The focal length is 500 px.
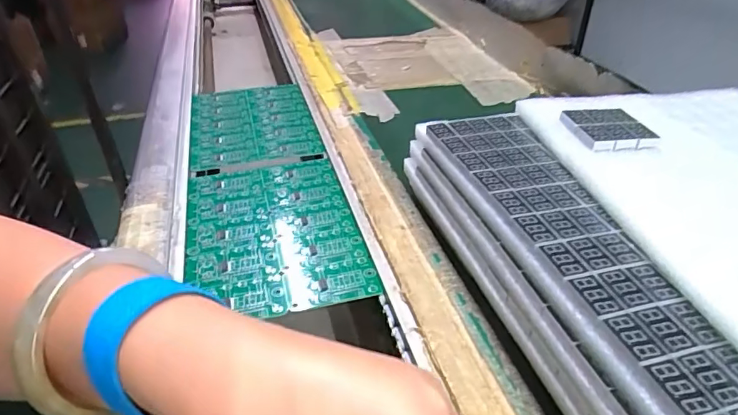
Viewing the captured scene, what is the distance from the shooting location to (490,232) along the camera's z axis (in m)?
0.279

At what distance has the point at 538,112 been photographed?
35.7 centimetres

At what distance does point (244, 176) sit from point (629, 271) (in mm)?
320

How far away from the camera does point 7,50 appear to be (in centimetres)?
92.5

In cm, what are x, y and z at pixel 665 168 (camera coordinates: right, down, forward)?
(18.9, -2.5, 31.5)

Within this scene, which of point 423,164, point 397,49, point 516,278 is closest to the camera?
point 516,278

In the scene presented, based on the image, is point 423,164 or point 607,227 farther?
point 423,164

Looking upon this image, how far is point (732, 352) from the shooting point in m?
0.192

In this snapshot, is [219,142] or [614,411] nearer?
[614,411]

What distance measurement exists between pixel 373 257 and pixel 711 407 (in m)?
0.210

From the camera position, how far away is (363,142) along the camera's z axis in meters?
0.473

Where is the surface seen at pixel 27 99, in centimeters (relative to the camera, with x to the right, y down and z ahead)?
(-67.0, -21.2, 97.1)

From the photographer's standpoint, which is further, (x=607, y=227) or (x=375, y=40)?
(x=375, y=40)

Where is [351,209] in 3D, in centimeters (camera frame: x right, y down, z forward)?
(-1.4, 0.1, 39.5)

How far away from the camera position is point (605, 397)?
20.0cm

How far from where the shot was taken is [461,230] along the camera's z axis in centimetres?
30.8

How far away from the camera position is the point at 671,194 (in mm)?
321

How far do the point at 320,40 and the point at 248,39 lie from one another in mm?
556

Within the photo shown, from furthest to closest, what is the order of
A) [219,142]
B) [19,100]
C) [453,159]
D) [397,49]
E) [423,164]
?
1. [19,100]
2. [397,49]
3. [219,142]
4. [423,164]
5. [453,159]

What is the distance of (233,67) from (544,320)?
1221 mm

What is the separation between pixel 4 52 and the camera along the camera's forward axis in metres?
0.923

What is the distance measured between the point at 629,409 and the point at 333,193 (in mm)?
279
